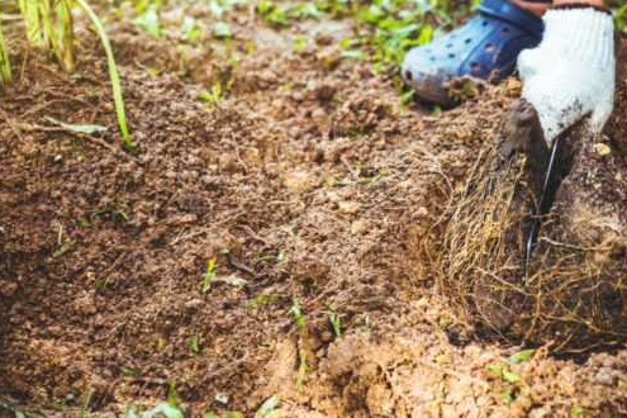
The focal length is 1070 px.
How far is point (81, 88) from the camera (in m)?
1.023
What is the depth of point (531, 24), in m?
1.160
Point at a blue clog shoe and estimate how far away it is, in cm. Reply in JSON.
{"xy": [473, 50], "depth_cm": 113.6}
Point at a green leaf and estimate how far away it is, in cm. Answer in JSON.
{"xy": [75, 127], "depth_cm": 98.3}
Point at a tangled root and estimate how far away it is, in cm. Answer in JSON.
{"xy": [571, 250], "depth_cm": 87.2}
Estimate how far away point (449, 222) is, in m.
0.944
